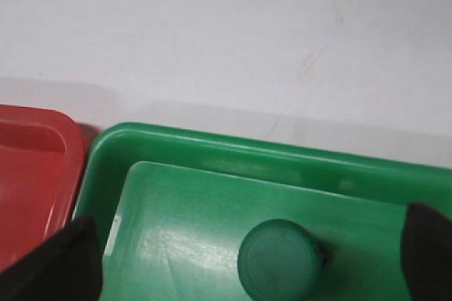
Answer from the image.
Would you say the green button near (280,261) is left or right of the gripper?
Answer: Hmm, right.
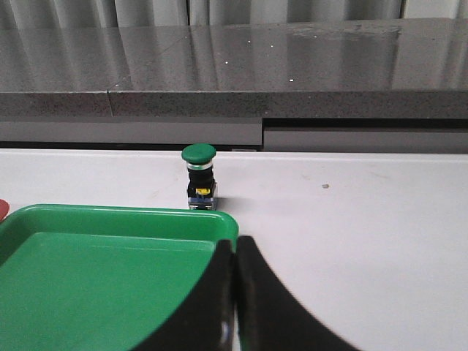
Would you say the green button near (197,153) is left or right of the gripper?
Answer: Hmm, left.
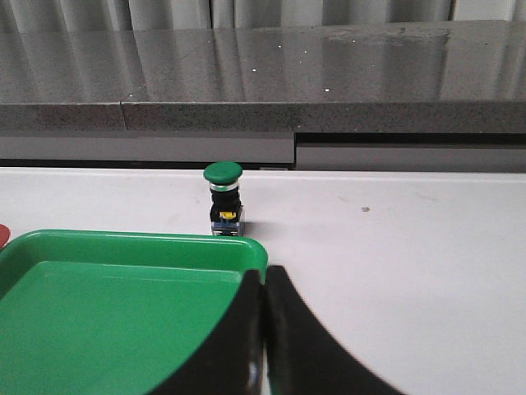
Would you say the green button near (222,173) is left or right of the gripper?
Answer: Hmm, left.
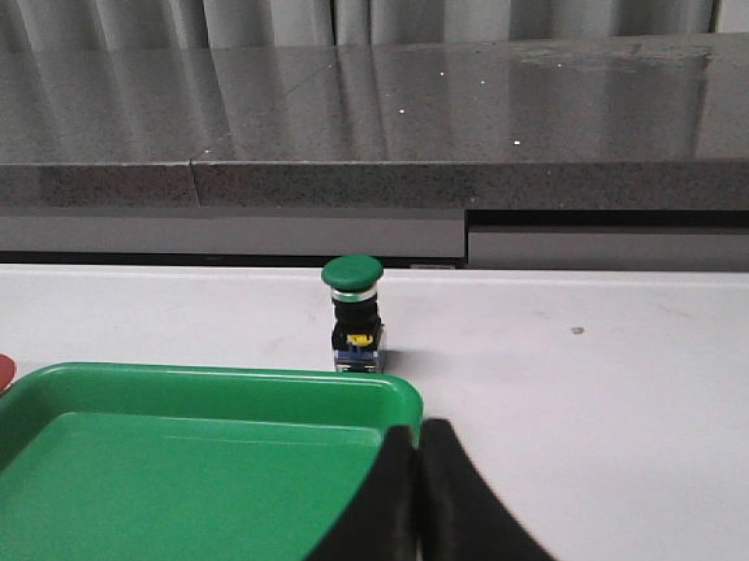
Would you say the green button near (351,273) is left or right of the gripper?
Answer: Hmm, left.
